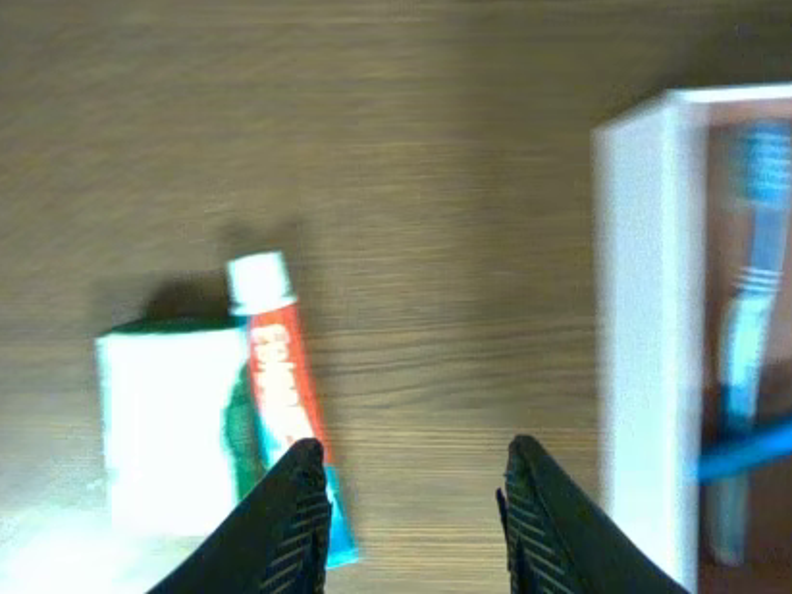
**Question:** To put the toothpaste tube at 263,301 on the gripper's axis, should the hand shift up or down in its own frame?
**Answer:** For pointing at the toothpaste tube at 263,301, the required vertical shift in the tool frame is down.

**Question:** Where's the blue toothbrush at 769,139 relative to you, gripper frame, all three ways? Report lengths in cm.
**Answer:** That's 14 cm right, 0 cm up and 17 cm forward.

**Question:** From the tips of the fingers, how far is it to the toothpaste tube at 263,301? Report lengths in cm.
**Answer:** Approximately 18 cm.

